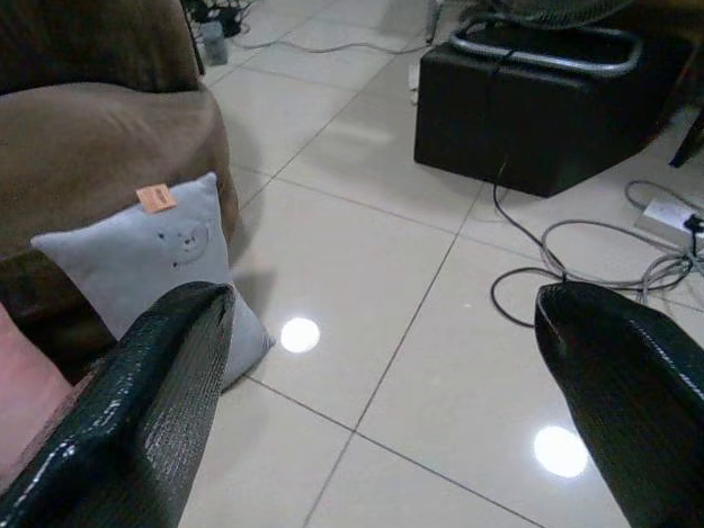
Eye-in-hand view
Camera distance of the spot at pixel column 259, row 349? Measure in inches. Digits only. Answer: 34.4
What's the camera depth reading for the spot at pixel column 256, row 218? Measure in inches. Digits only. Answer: 46.2
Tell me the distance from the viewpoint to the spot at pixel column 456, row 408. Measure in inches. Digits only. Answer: 32.1
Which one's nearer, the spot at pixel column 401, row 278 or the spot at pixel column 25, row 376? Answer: spot at pixel column 25, row 376
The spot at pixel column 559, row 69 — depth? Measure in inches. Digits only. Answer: 37.5
